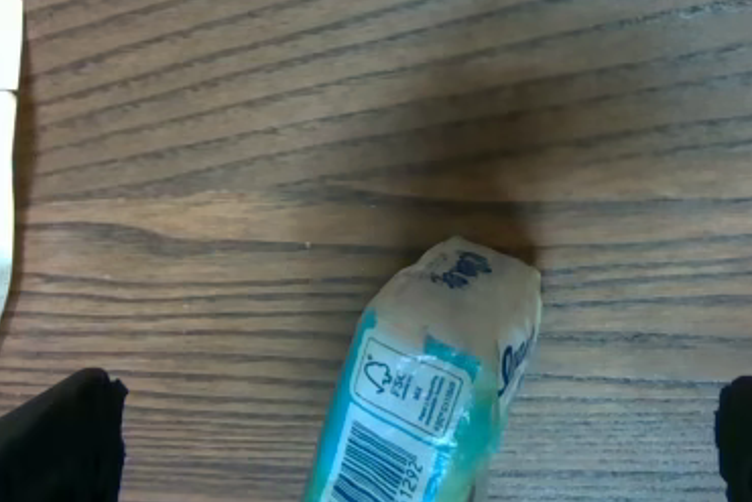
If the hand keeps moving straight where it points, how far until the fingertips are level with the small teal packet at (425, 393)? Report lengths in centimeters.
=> approx. 0.5 centimeters
